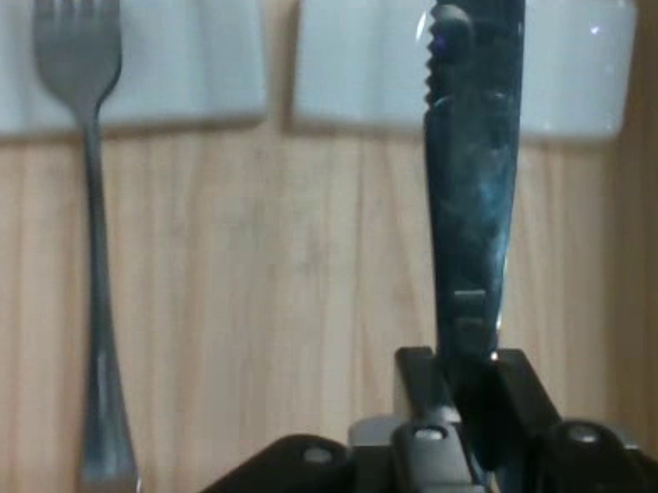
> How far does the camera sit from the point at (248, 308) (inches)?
Approx. 13.6 inches
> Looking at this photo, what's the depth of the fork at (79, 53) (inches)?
Approx. 12.8 inches
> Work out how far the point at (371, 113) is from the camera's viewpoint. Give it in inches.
Approx. 13.1 inches
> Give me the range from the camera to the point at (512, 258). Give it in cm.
Approx. 34.4 centimeters
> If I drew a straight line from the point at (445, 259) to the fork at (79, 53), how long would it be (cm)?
Approx. 19.3 centimeters
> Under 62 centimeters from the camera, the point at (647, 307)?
Yes
